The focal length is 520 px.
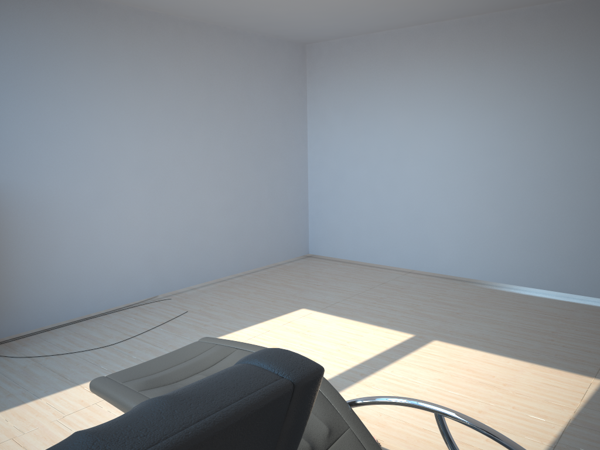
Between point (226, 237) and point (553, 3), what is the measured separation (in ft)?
13.9

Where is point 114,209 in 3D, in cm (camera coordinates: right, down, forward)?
(-180, -15, 504)

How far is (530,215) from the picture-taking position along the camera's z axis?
5.48m

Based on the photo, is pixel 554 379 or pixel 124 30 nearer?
pixel 554 379

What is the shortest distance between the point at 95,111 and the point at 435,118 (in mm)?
3671

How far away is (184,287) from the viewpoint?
579 cm

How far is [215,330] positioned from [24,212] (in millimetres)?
1899

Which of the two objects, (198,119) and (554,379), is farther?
(198,119)

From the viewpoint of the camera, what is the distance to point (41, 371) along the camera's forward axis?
3772mm

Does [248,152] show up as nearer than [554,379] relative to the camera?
No

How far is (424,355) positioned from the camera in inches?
155

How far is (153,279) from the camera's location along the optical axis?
5.46 metres

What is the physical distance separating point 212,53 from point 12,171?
100 inches

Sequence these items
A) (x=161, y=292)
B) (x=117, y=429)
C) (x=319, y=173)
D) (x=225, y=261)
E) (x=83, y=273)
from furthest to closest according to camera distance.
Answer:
(x=319, y=173)
(x=225, y=261)
(x=161, y=292)
(x=83, y=273)
(x=117, y=429)

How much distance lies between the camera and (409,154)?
20.6ft

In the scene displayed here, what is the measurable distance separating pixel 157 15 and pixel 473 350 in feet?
14.2

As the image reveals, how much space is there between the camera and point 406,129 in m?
6.26

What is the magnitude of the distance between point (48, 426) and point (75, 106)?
111 inches

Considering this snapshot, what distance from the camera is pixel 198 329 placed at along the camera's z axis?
181 inches

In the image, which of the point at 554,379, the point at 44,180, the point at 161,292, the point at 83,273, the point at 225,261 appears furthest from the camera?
the point at 225,261

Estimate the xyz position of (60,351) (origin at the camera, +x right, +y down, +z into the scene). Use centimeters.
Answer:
(-191, 101, 414)

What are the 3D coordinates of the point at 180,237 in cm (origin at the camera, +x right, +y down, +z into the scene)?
(-130, 14, 568)

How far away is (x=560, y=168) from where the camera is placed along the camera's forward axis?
524 cm
